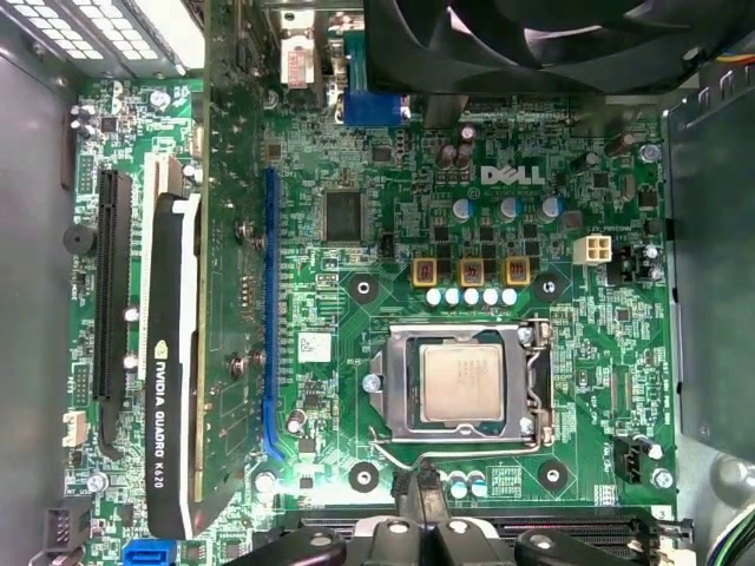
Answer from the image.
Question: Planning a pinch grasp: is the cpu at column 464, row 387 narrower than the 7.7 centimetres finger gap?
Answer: yep

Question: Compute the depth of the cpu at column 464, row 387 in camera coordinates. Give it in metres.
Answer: 0.181 metres

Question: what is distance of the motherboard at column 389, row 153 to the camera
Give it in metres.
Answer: 0.191 metres

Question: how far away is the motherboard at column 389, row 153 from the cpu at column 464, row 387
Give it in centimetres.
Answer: 9.8 centimetres

